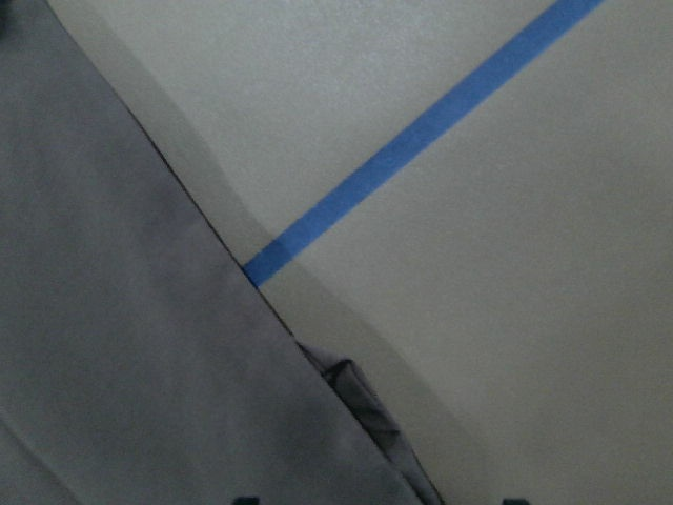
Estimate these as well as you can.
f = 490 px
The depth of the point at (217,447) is 0.179 m.
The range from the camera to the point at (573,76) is 0.158 m.
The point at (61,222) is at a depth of 0.194 m.
